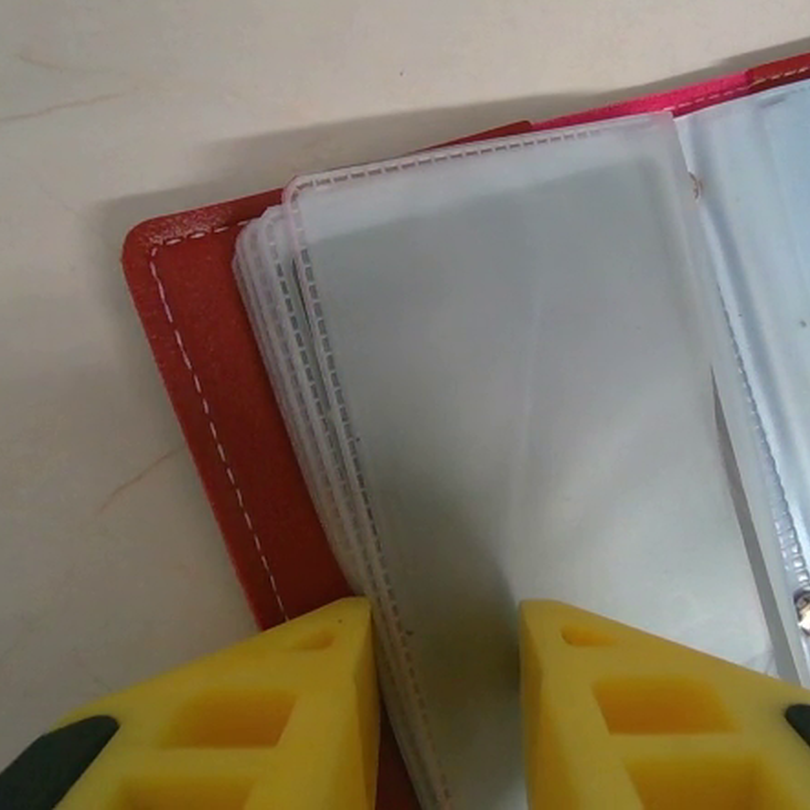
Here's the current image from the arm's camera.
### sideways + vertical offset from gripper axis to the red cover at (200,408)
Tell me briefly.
Shift 1.2 inches left and 1.1 inches up.

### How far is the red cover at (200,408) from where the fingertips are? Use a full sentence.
The red cover at (200,408) is located 1.7 inches from the end effector's fingertips.

